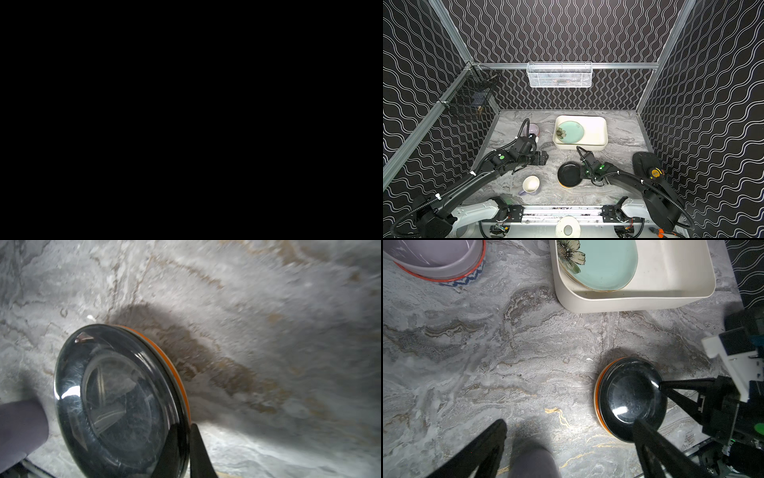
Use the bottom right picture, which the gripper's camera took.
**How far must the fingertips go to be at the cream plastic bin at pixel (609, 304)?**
209 mm

